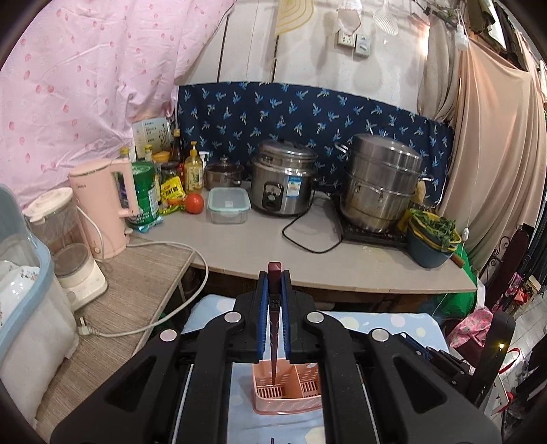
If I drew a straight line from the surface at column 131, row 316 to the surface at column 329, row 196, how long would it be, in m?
1.000
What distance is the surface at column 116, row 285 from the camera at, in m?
0.372
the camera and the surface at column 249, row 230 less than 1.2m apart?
yes
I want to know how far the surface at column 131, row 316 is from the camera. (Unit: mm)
318
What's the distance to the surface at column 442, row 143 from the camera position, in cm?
77.6
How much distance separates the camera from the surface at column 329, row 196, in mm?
1070
